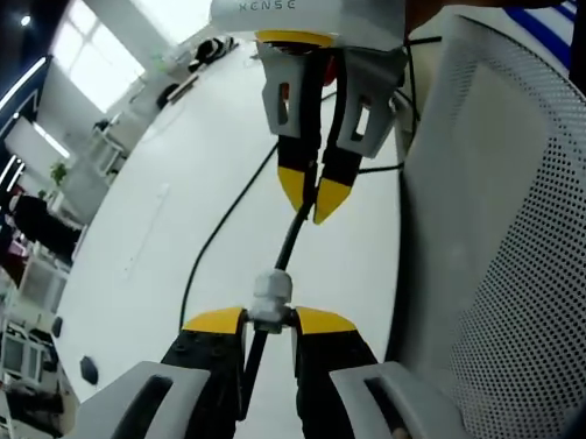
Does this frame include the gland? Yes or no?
Yes.
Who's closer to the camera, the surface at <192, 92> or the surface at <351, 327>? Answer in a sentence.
Between the surface at <351, 327> and the surface at <192, 92>, the nearer to the camera turns out to be the surface at <351, 327>.
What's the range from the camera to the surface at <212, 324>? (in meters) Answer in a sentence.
In this image, the depth of the surface at <212, 324> is roughly 0.088 metres.
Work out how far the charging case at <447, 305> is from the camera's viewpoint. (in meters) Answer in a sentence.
I can't tell, because I don't see any charging case.
